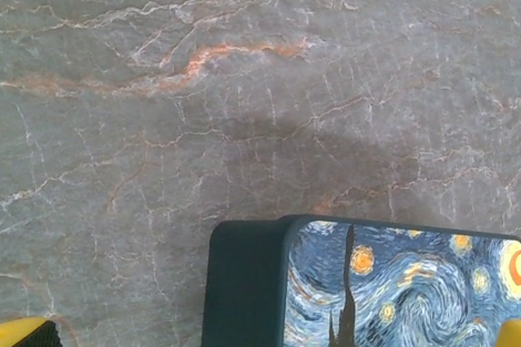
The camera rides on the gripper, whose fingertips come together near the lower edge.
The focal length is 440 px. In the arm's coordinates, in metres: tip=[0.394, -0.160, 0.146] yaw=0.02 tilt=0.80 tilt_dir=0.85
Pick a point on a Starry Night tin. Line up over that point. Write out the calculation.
Starry Night tin: pixel (350, 329)
Where the gripper would land: (117, 281)
Error right in the picture ≈ 0.075 m
Error up in the picture ≈ -0.017 m
Picture right, in the arm's axes = (cos(yaw), sin(yaw)) = (cos(0.02), sin(0.02)) = (1.000, 0.020)
Picture up, in the arm's axes = (-sin(yaw), cos(yaw)) = (-0.020, 1.000)
Move = error right × picture right + error up × picture up = 0.075 × (1.000, 0.020) + (-0.017) × (-0.020, 1.000) = (0.075, -0.016) m
New position = tip + move = (0.394, -0.160) + (0.075, -0.016) = (0.469, -0.176) m
Distance to move = √(0.075² + (-0.016)²) = 0.077 m
Lined up to begin with (within 0.02 m)? 0.077 ≥ 0.02, so no
